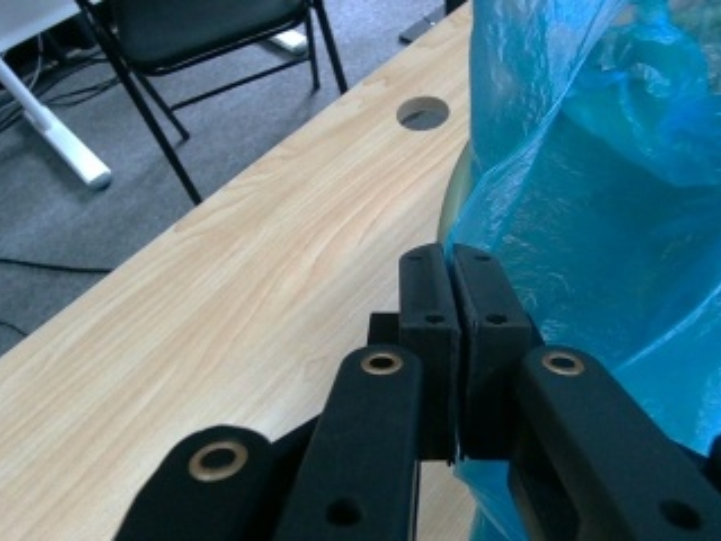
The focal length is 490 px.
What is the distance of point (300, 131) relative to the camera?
1.545ft

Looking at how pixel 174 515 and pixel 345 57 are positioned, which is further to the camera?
pixel 345 57

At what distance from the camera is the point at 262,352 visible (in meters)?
0.344

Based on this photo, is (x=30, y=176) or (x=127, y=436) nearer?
(x=127, y=436)

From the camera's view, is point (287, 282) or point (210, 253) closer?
point (287, 282)

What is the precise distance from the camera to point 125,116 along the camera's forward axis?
63.15 inches

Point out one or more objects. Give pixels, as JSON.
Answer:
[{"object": "bag", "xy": [686, 226]}]

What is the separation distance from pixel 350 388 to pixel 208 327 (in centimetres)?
31.7

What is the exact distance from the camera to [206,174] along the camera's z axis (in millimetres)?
1367

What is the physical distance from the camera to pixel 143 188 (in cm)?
139.2

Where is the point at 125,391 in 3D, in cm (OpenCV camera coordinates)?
(-16.1, 8.3, 34.7)

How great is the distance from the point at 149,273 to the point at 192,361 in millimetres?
95

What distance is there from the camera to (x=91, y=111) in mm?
1652

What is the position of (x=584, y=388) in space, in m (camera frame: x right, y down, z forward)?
(0.031, 0.016, 0.065)

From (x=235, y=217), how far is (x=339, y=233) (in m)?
0.094

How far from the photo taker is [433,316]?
0.271 feet

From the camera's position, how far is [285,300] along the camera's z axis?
14.37 inches

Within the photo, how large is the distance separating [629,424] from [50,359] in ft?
1.348
